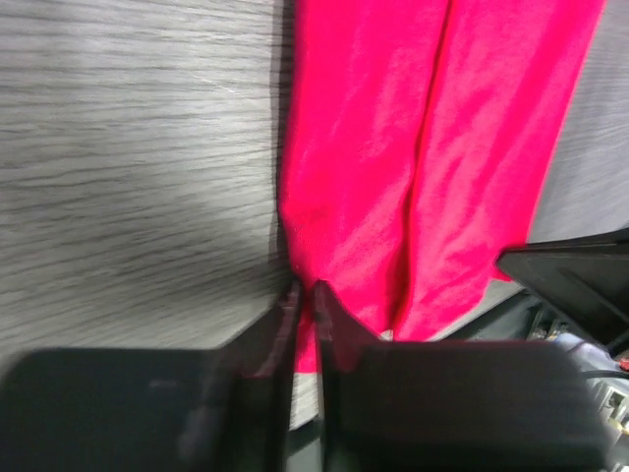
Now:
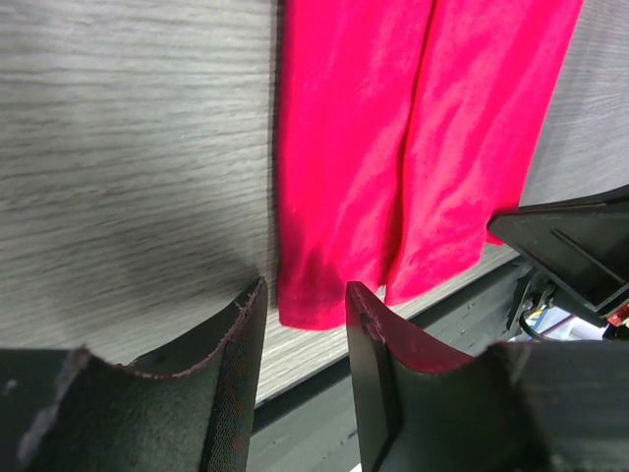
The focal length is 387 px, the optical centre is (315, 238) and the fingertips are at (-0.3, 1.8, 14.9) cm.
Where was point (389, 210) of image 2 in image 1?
[394, 260]
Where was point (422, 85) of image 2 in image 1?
[425, 143]
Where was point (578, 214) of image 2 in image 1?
[586, 254]
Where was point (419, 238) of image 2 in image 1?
[424, 285]
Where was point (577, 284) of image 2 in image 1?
[586, 321]
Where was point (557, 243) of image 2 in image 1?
[564, 281]
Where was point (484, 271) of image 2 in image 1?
[494, 303]
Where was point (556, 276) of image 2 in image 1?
[564, 314]
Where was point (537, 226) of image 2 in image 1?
[544, 264]
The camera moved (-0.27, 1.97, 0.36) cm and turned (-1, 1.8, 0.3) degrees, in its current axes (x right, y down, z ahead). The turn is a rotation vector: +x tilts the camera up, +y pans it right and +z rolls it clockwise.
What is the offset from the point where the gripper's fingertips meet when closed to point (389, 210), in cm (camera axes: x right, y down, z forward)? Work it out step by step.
Match in image 1: (394, 260)
Lens distortion: small
Without the rotation = (394, 260) rotated by (1, -1.8, -0.3) degrees = (381, 253)
Disparity in y = 253 - 210 = 43 px
Pixels from centre = 253 - 238 = 15 px
Depth = (focal length * move down - pixels from centre * move ahead) / disparity = (387 * 1.97 - 15 * 0.36) / 43 = (762.39 - 5.4) / 43 = 756.99 / 43 = 17.6 cm
Right of the camera = (x - centre x) * depth / focal length = (389 - 315) * 17.6 / 387 = 3.4 cm
Down from the camera = (y - centre y) * depth / focal length = (210 - 238) * 17.6 / 387 = -1.3 cm
Offset = (right, down, depth) - fingertips = (3.4, -1.3, 17.6) - (-0.3, 1.8, 14.9) = (3.7, -3.1, 2.7) cm
Between the fingers? no
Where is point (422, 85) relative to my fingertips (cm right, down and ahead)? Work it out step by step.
Match in image 1: (425, 143)
Lens distortion: small
Without the rotation = (425, 143) rotated by (1, -1.8, -0.3) degrees = (412, 136)
Disparity in y = 136 - 85 = 51 px
Pixels from centre = 136 - 238 = -102 px
Depth = (focal length * move down - pixels from centre * move ahead) / disparity = (387 * 1.97 - (-102) * 0.36) / 51 = (762.39 - (-36.72)) / 51 = 799.11 / 51 = 15.7 cm
Right of the camera = (x - centre x) * depth / focal length = (422 - 315) * 15.7 / 387 = 4.3 cm
Down from the camera = (y - centre y) * depth / focal length = (85 - 238) * 15.7 / 387 = -6.2 cm
Offset = (right, down, depth) - fingertips = (4.3, -6.2, 15.7) - (-0.3, 1.8, 14.9) = (4.6, -8.0, 0.8) cm
Between the fingers? no
